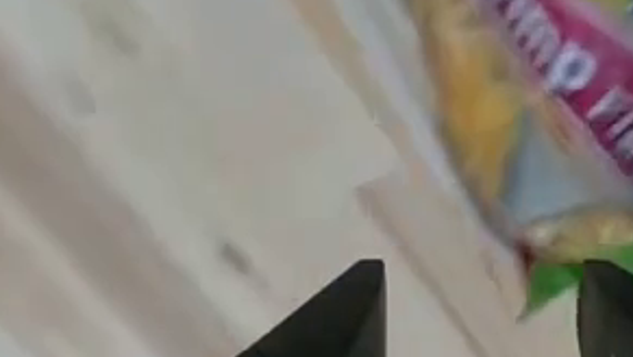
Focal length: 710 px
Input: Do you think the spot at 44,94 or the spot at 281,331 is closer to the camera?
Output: spot at 281,331
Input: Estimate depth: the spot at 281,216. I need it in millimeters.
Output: 261
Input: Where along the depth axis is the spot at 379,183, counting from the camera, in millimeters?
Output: 248
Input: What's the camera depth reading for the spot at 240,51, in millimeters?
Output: 237
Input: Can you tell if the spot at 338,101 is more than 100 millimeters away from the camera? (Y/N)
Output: Y.
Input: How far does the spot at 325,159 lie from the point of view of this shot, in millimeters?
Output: 248
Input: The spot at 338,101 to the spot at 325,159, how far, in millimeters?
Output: 22
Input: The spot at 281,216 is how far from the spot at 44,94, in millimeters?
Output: 91
